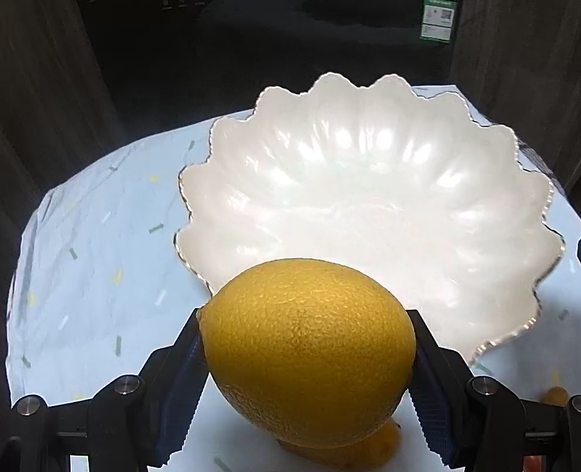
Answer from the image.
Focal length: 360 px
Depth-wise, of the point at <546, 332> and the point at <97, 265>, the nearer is the point at <546, 332>.
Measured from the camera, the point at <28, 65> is 407 millimeters away.
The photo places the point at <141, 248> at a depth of 305 millimeters.
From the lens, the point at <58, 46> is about 459 millimeters away.
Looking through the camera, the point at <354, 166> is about 332 millimeters away.
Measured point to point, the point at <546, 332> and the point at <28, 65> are 729 millimeters apart.
